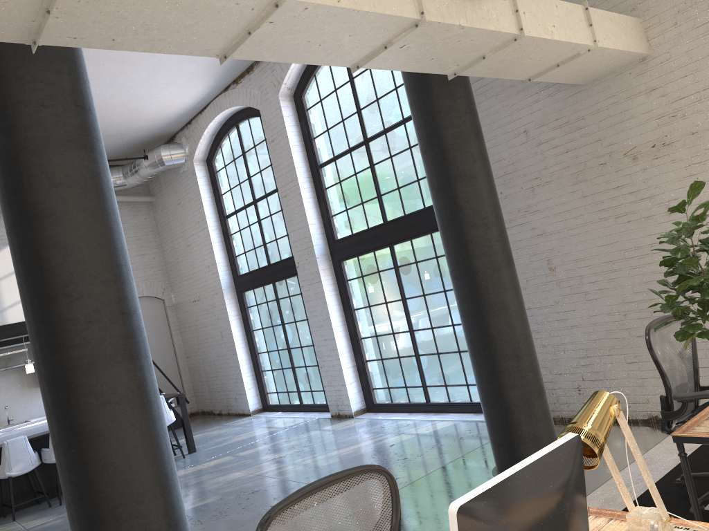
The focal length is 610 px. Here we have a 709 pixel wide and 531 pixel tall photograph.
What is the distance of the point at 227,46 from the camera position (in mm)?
3005

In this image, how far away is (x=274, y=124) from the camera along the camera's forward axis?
355 inches

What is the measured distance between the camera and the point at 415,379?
26.4ft

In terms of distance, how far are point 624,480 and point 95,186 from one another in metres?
3.84

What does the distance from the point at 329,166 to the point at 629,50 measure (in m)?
4.74

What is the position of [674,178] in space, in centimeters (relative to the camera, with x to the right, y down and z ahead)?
(255, -77, 489)

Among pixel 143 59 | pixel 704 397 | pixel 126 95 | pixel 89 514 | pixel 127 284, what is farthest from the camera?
pixel 126 95

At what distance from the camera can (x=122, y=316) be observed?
2966 millimetres

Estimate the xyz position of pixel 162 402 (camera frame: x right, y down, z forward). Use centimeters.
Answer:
(-268, 177, 855)

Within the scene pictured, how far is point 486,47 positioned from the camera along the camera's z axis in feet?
12.6

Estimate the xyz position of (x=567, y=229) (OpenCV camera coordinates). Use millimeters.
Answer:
(1969, -424, 5676)

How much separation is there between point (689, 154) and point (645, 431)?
2.30 m

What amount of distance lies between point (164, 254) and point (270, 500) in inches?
323

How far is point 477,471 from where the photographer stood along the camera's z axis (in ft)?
16.9

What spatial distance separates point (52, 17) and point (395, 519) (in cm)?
231

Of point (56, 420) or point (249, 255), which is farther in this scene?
point (249, 255)

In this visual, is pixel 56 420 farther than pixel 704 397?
No

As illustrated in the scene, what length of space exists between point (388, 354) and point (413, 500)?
142 inches

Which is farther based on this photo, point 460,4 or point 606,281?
point 606,281

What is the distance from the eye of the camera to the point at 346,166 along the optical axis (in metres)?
8.42

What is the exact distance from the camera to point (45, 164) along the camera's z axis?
287 centimetres

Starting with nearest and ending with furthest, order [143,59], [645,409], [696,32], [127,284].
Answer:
1. [127,284]
2. [696,32]
3. [645,409]
4. [143,59]

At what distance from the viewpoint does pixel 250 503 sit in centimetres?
576
